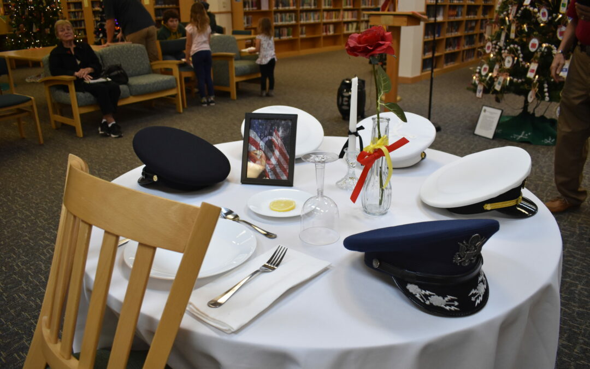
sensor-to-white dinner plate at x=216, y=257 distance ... 1277 mm
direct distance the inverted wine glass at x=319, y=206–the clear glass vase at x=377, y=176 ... 156 mm
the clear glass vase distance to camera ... 1426 mm
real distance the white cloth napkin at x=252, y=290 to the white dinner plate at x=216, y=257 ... 141 mm
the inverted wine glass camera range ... 1353 mm
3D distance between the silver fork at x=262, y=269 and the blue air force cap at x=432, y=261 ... 303 mm
